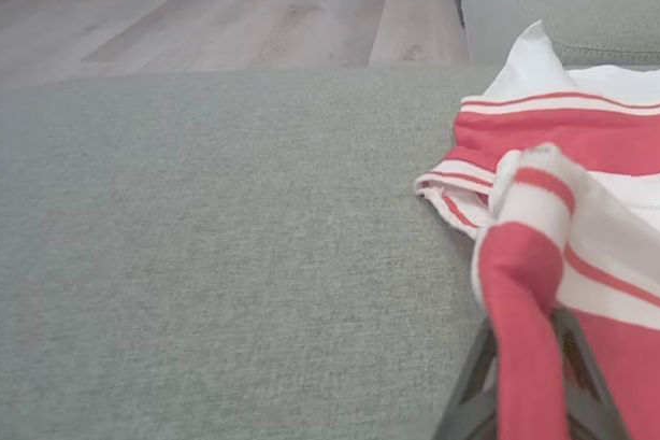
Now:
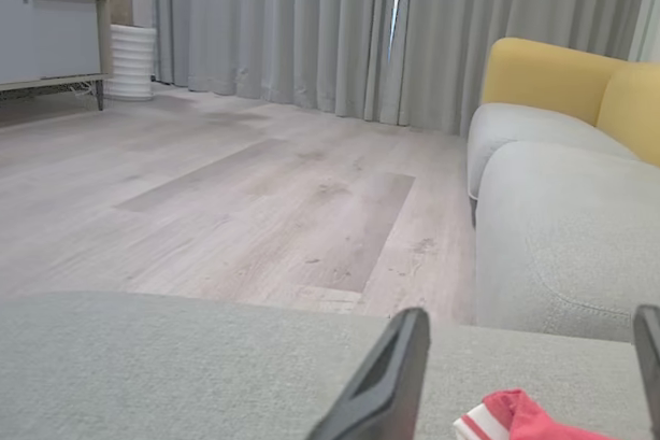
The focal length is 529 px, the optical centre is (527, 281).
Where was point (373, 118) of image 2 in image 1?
out of view
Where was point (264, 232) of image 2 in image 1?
[242, 62]
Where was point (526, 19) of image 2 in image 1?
out of view
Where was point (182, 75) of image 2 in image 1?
out of view
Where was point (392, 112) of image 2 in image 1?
out of view
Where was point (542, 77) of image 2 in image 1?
out of view
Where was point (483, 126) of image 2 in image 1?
out of view
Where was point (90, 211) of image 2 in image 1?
[59, 69]
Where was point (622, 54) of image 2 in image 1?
out of view
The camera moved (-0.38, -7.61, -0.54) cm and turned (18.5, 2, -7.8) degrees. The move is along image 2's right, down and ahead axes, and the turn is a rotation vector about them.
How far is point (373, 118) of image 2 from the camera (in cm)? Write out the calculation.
Same point in image 1: out of view, so can't triangulate
Depth ~ 343.2 cm
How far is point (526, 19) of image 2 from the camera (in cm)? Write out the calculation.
Same point in image 1: out of view, so can't triangulate
Depth ~ 332.0 cm
